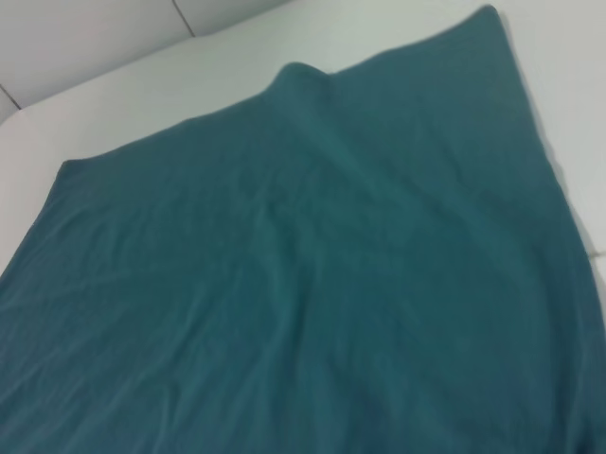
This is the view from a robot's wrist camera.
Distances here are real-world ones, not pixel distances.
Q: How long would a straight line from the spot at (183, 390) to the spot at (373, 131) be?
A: 254 mm.
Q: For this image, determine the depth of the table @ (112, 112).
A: 807 mm.
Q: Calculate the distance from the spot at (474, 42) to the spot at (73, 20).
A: 655 mm.
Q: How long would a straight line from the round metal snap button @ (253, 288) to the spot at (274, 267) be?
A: Not in view.
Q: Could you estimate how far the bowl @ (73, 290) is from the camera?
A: No bowl in this image.
